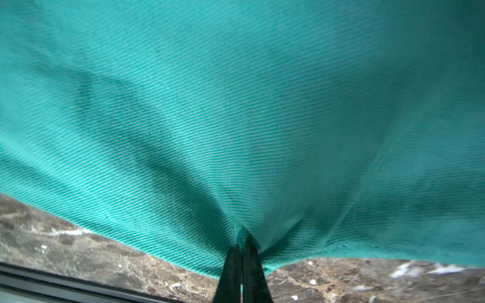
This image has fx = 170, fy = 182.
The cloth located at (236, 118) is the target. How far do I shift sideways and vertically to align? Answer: The alignment correction needed for the cloth located at (236, 118) in the tool frame is 0.2 centimetres to the left and 6.7 centimetres up.
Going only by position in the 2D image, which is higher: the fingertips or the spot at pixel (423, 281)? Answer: The fingertips are higher in the 2D image.
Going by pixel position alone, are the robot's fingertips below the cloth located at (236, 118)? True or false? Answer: True.
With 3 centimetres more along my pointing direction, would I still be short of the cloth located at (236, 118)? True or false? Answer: False
